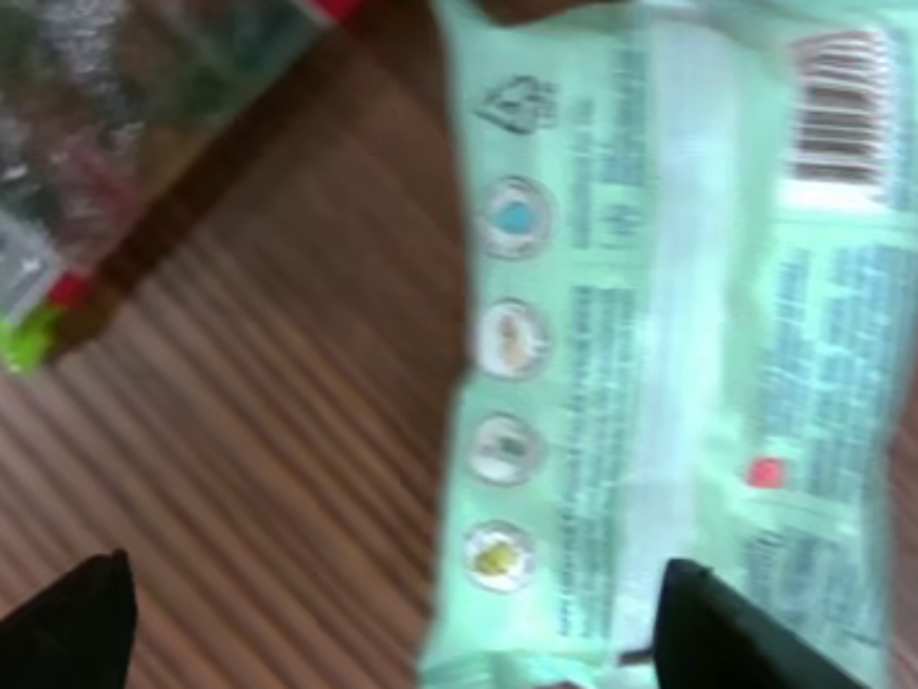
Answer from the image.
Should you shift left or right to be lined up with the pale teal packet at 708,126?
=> Aligning the TCP with the pale teal packet at 708,126 requires a shift to the right.
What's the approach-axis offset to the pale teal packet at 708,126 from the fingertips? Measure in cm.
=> To be level with the pale teal packet at 708,126, the gripper must still advance 5.1 cm.
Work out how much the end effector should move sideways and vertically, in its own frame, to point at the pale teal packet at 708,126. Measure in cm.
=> To center the pale teal packet at 708,126 on the tool axis, the gripper moves 4.6 cm to the right and 4.1 cm up.
